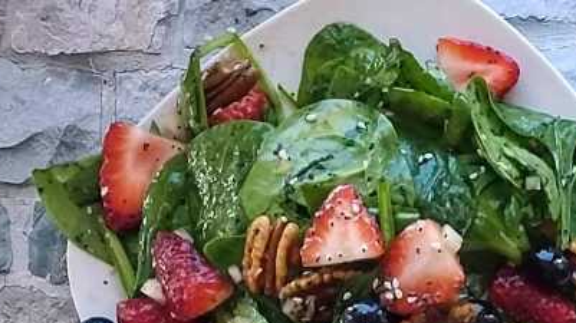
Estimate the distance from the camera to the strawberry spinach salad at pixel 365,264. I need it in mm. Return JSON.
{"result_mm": 553}
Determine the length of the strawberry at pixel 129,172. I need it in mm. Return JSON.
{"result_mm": 34}
